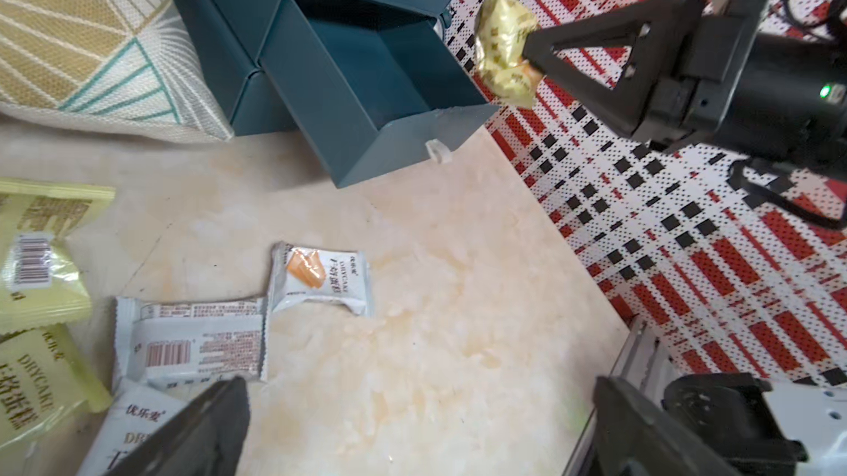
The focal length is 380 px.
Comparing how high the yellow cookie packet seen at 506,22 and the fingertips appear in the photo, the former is higher.
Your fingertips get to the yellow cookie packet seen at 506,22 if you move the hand 5.3 centimetres to the right, 6.9 centimetres up and 17.8 centimetres forward.
